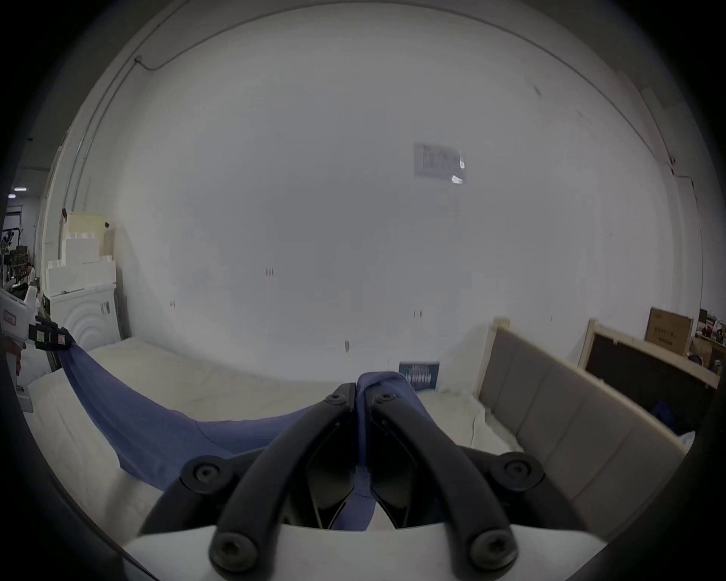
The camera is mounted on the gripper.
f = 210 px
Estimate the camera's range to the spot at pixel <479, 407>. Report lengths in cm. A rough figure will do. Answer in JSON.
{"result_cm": 62}
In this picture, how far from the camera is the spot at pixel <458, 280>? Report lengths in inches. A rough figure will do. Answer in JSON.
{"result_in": 31}
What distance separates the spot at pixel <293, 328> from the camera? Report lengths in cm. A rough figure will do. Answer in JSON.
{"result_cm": 85}
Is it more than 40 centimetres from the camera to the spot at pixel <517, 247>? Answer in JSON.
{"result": true}
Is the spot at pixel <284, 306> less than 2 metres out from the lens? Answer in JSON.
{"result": true}
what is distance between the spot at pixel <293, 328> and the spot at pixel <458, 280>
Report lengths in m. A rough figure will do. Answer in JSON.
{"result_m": 0.69}
